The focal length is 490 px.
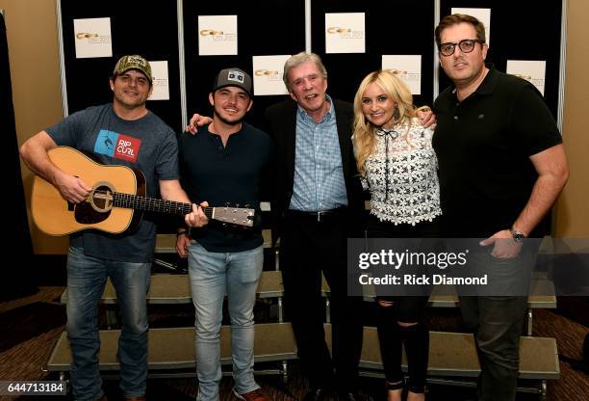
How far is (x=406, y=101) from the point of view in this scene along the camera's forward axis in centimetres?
211

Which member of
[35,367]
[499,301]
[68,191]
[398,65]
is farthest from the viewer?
[398,65]

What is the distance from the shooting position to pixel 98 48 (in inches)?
155

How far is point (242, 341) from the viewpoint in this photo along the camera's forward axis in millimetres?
2348

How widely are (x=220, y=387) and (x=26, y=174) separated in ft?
10.2

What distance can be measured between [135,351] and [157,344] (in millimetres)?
512

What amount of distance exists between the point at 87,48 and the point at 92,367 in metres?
2.66

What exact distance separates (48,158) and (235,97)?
0.91 m

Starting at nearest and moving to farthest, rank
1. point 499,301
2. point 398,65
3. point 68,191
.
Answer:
point 499,301
point 68,191
point 398,65

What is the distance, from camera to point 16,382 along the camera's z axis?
2.74m

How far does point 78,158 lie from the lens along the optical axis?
2.27 metres

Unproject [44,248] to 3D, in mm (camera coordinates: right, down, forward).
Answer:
(-2342, 447, 4621)

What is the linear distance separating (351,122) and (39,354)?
2482 mm

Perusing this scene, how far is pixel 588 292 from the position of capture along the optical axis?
4035mm

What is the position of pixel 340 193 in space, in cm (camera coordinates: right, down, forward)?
(21, -3, 230)

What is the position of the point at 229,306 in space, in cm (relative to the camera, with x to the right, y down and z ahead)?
(-31, 50, 233)

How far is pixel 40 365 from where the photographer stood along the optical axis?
2.99 metres

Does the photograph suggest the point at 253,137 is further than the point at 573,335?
No

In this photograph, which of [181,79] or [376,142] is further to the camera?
[181,79]

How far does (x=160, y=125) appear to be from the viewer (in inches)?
90.2

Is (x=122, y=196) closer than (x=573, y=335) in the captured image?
Yes

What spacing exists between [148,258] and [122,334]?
40 centimetres

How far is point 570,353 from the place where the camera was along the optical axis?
10.2ft
